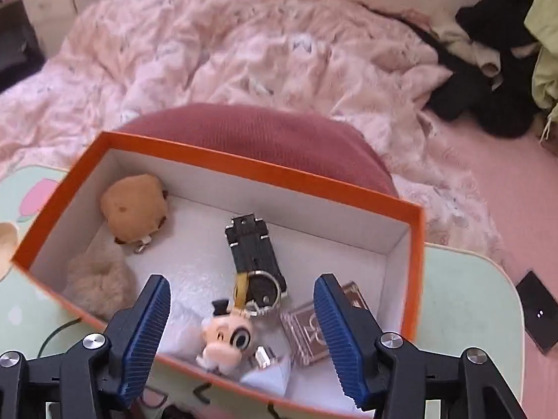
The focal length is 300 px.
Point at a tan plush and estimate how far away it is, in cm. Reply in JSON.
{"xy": [133, 206], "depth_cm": 23.1}
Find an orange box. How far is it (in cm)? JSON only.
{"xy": [353, 233], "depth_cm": 21.1}
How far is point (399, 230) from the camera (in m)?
0.19
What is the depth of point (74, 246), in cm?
21.6
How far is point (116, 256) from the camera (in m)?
0.22
